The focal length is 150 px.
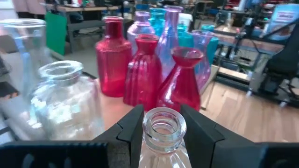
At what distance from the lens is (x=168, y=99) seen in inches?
8.30

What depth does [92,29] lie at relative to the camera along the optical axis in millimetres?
3641

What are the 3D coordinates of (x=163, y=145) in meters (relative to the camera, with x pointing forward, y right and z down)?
(0.079, 0.007, 0.032)

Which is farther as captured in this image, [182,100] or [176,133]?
[182,100]

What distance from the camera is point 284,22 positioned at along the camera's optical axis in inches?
53.70

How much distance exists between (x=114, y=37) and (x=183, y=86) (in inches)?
5.00

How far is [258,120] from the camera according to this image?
0.459m

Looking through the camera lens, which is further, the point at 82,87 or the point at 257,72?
the point at 257,72

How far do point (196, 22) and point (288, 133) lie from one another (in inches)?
215.32

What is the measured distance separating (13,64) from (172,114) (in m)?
3.277

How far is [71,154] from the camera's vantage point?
36 mm

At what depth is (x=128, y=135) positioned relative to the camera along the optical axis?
0.063m

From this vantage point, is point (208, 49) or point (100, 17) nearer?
point (208, 49)

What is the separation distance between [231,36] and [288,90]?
1.122 meters

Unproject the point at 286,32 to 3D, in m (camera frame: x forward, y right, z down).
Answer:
(1.386, 1.255, -0.494)

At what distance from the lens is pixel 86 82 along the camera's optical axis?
0.154 m

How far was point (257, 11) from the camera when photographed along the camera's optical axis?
1302mm
